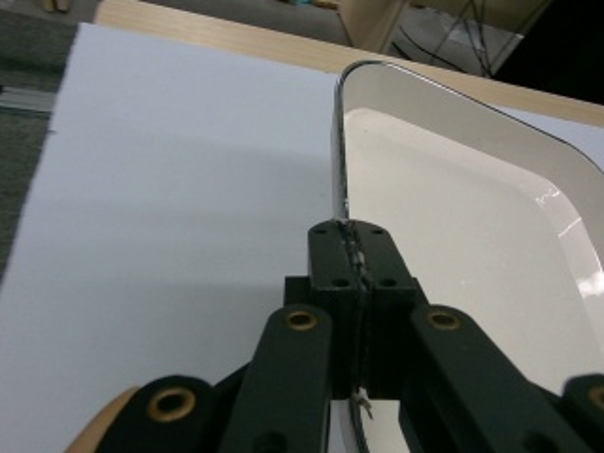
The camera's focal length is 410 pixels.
Prompt: Depth check: which is nearer the camera, the dish seen at (467, 234) or the point at (444, 323)? Tell me briefly.
Response: The point at (444, 323) is nearer.

Prompt: Would you say the point at (225, 65) sits under 20 centimeters away from the camera? Yes or no?
Response: no

Prompt: Depth of the point at (567, 270) from the viewer? Round it. Tell me briefly.
Response: The point at (567, 270) sits about 19 centimeters away.

